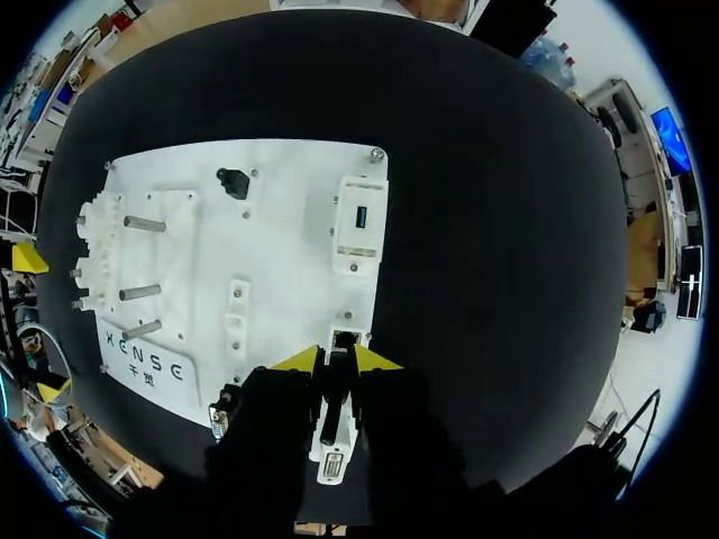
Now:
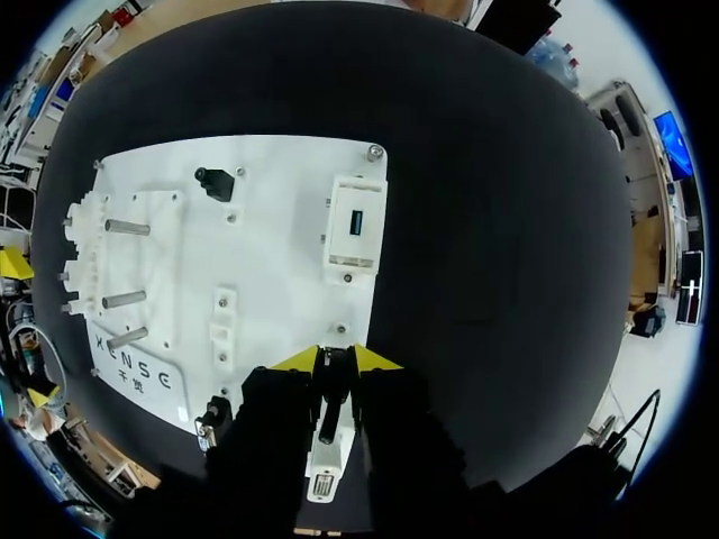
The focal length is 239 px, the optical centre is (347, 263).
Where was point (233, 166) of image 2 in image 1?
[247, 167]
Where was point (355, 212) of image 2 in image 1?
[360, 208]
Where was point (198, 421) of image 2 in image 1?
[212, 407]
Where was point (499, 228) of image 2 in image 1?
[491, 222]
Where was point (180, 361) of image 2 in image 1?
[193, 352]
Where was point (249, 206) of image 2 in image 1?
[263, 203]
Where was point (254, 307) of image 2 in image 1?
[267, 296]
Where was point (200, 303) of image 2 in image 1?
[215, 295]
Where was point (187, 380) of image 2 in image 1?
[199, 370]
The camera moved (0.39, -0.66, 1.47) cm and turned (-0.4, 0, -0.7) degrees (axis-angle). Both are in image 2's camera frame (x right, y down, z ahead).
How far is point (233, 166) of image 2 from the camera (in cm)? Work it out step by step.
Match in image 1: (247, 167)
Lens distortion: too large to triangulate
Estimated depth ≈ 13.6 cm
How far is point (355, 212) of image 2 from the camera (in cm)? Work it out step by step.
Match in image 1: (360, 208)
Lens distortion: small
With the camera's turn undone = (360, 208) rotated by (0.4, 0, 0.7) degrees = (361, 206)
Shift in x = 361 − 355 = 6 px, too small to triangulate
Estimated depth ≈ 11.8 cm
